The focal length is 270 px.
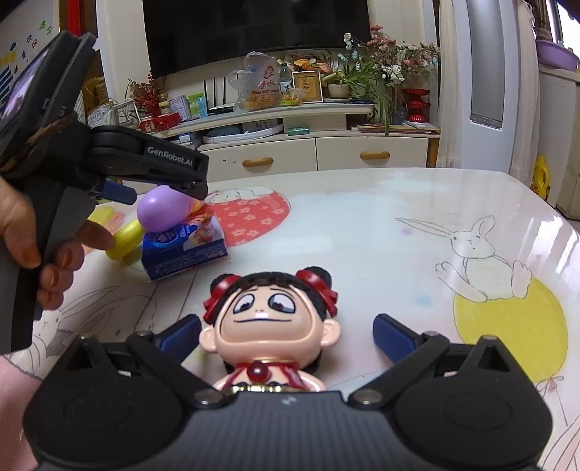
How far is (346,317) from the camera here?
0.154 meters

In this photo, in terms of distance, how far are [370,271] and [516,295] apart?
115mm

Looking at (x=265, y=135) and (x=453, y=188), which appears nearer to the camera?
(x=453, y=188)

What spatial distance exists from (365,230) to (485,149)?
1.035 metres

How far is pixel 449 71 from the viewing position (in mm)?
743

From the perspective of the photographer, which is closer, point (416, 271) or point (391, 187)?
point (416, 271)

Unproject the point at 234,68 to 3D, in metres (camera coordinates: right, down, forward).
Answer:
(-0.269, -0.896, 1.055)

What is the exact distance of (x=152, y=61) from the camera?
96.3 centimetres

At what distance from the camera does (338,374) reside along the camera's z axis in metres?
0.123

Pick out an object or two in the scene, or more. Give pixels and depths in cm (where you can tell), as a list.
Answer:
- big-headed doll [270,322]
- small blue carton [185,246]: 19.1 cm

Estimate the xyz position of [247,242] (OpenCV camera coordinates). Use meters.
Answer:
(-0.036, -0.010, 0.225)

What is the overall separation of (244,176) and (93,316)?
1.014 metres

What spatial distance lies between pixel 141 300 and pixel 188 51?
4.347ft

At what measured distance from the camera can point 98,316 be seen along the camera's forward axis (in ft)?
0.555

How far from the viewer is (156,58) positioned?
0.958m

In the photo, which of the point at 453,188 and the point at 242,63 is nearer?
the point at 453,188

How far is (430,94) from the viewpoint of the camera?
3.274ft

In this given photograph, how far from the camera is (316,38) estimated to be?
923 millimetres
